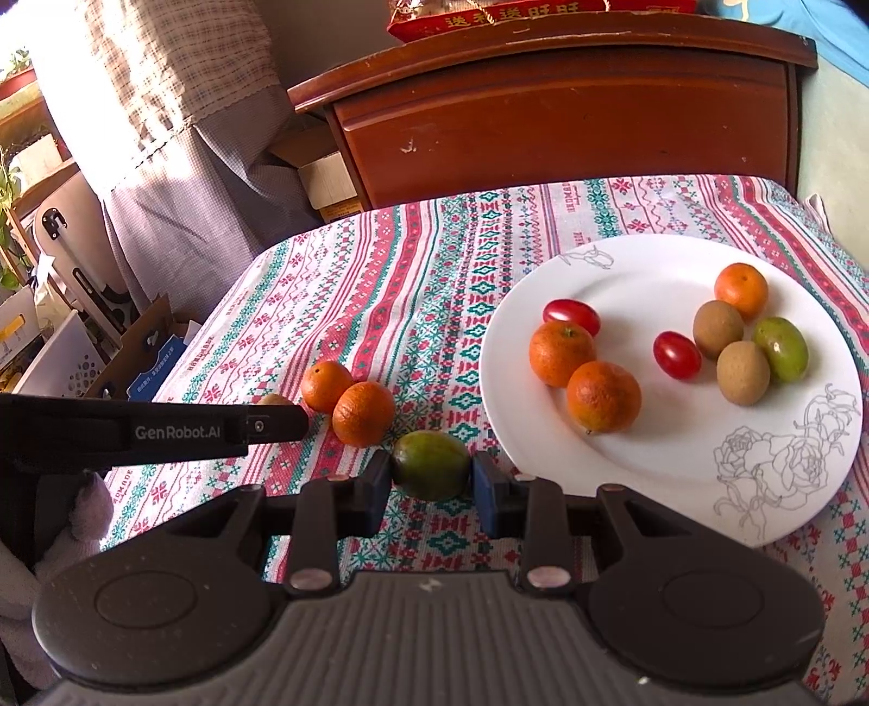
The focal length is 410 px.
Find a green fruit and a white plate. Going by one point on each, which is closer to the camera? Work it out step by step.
Green fruit: at (433, 464), depth: about 13.8 cm
White plate: at (755, 471), depth: about 11.7 cm
Compare the depths: 11.7 < 13.8
Closer: white plate
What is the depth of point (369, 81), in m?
0.280
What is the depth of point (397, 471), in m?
0.141
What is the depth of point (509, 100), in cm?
28.0
